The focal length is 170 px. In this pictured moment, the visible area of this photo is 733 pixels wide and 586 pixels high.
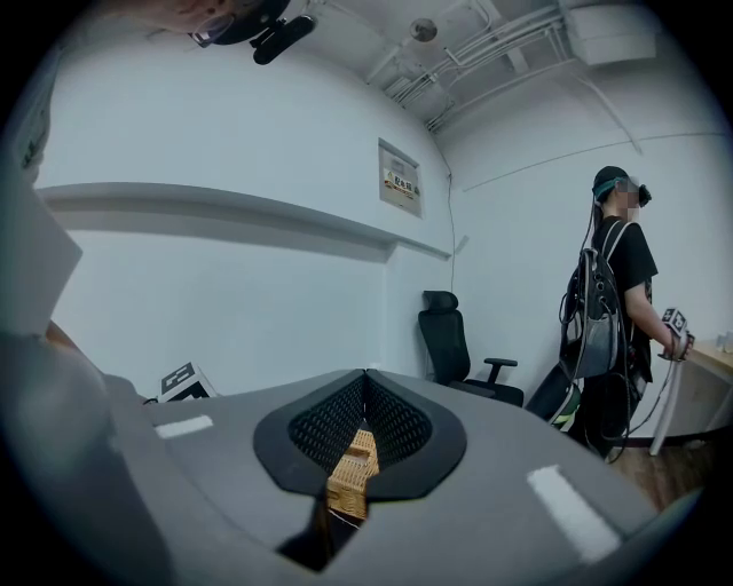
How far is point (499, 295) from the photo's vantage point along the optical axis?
1.163 meters

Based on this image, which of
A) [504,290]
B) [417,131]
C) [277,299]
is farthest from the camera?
[417,131]

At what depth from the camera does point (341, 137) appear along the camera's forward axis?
813 millimetres

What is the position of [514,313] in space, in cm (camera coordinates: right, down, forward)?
(111.8, 19.9, 106.6)

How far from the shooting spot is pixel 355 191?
850 millimetres

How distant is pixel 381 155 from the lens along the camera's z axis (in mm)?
1055

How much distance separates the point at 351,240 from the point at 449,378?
3.540ft

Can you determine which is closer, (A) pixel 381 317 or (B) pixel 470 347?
(A) pixel 381 317

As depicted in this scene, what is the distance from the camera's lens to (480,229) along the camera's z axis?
1.283 m

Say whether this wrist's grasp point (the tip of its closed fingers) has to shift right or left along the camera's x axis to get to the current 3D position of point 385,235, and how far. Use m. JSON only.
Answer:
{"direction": "right", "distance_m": 0.118}

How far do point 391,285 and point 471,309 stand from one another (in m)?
0.805

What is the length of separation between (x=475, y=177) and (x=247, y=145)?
1729 mm

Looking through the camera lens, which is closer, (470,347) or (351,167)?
(351,167)

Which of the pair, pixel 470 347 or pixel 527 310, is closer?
pixel 527 310

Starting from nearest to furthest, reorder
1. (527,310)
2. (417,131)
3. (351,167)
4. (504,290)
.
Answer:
(351,167) → (527,310) → (504,290) → (417,131)

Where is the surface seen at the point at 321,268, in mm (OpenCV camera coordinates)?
(-241, -97, 884)

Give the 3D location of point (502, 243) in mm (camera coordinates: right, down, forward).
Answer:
(1072, -347, 1144)

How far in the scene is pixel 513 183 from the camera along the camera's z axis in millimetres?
1018

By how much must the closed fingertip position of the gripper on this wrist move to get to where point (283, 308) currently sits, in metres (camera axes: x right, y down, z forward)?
(-0.386, 0.048, 0.653)

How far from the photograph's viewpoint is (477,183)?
1272 millimetres

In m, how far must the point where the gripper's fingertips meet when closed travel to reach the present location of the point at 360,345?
0.945

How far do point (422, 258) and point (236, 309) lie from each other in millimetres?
1175

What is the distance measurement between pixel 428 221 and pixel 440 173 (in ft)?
2.252

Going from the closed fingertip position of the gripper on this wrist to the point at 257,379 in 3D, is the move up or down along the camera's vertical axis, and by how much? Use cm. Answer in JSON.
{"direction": "down", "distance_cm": 37.2}

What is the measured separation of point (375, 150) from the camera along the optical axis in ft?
3.149

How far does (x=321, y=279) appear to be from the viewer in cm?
88.3

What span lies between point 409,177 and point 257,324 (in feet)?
4.622
